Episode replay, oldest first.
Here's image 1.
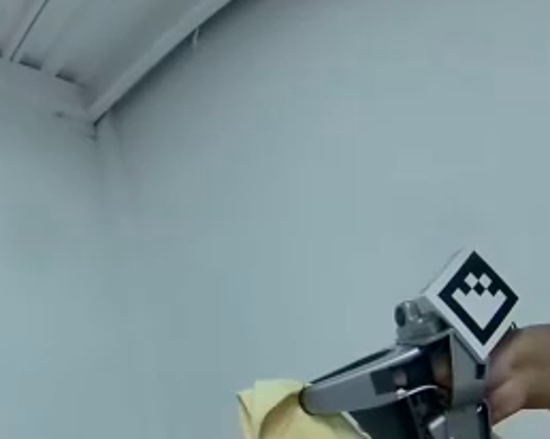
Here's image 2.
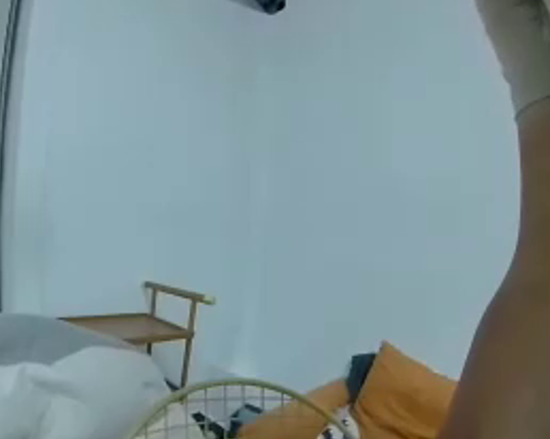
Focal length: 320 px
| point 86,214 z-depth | 1.0m |
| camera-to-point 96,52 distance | 1.0m |
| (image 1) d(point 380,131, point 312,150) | 0.3m |
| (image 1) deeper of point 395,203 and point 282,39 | Point 282,39 |
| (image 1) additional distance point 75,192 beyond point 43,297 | 0.4m |
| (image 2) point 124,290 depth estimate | 1.1m |
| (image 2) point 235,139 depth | 1.6m |
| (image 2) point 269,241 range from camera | 1.6m |
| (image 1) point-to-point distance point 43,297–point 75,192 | 0.7m |
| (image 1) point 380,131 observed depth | 1.3m |
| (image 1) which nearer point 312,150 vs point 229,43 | Point 312,150 |
